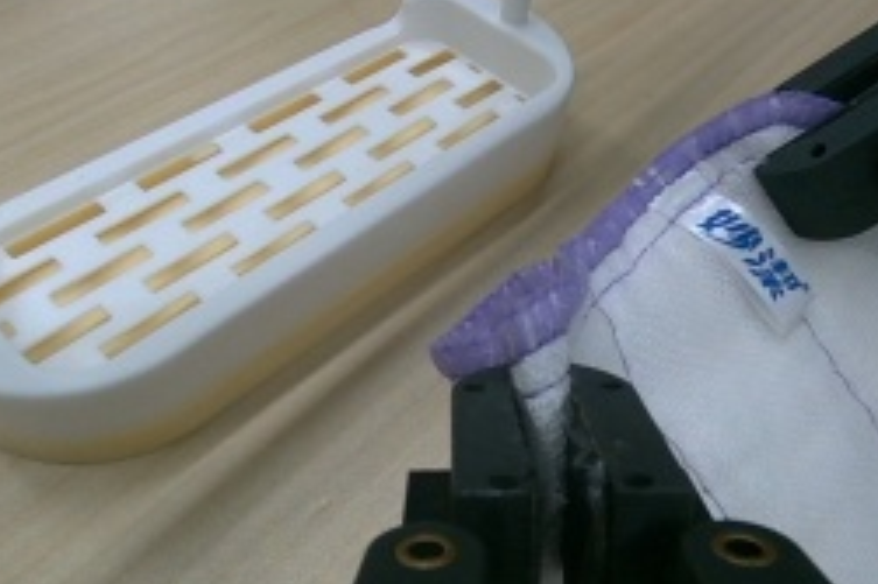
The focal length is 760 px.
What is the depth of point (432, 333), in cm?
17.4
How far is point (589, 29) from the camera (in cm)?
25.4
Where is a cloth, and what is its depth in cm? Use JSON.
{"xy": [876, 407], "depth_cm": 14.0}
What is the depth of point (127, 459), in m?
0.148
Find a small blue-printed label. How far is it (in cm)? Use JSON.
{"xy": [757, 253], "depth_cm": 12.7}
